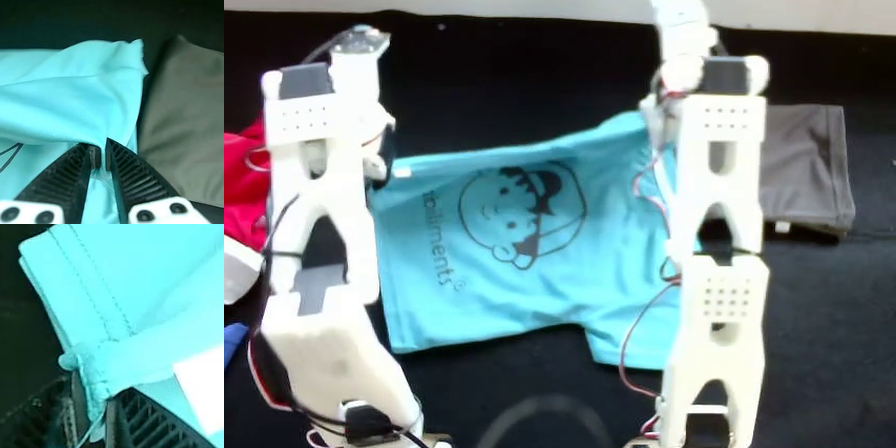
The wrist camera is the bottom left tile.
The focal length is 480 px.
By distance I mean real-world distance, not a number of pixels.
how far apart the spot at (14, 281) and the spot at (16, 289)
0.004 meters
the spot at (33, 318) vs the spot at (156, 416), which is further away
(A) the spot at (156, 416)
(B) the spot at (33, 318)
B
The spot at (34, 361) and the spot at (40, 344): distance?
0.008 meters
